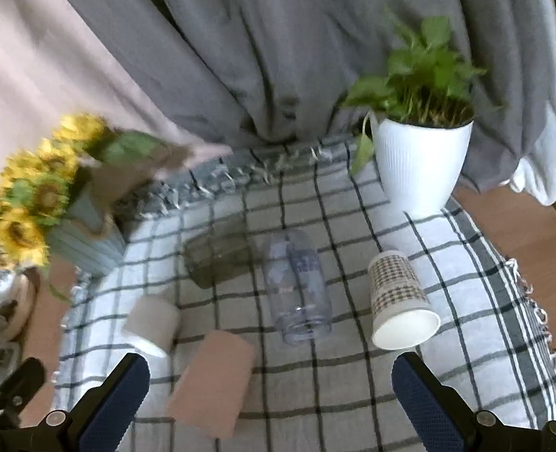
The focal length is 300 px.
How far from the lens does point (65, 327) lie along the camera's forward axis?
0.419 metres

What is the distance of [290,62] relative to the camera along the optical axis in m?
0.371

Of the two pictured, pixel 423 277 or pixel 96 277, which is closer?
pixel 423 277

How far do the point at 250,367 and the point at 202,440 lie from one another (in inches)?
4.17

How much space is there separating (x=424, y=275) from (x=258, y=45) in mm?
398

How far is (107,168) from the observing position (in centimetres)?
49.5

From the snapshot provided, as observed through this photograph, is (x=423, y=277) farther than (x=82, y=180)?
No

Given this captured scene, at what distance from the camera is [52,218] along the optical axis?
0.977 feet

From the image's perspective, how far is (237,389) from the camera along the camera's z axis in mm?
262

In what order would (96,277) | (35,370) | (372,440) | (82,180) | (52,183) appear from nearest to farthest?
(35,370) → (372,440) → (52,183) → (82,180) → (96,277)

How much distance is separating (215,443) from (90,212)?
1.249 feet

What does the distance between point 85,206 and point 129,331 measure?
217 mm

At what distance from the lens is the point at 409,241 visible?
37.9 cm

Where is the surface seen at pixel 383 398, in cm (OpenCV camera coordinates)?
(11.1, 17.2, 25.3)

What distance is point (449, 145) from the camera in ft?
0.996

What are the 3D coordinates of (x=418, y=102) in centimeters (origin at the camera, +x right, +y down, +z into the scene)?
(18.3, -16.8, 33.7)

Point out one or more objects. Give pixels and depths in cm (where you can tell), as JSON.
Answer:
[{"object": "white potted plant", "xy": [420, 156], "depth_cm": 32.5}, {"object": "sunflower vase", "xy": [88, 238], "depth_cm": 41.2}, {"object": "patterned paper cup", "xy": [399, 308], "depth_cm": 25.4}, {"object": "pink cup", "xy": [215, 385], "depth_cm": 25.0}, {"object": "clear plastic cup", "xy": [298, 293]}, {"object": "dark glass", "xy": [220, 252]}]

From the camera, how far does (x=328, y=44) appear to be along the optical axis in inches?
15.59
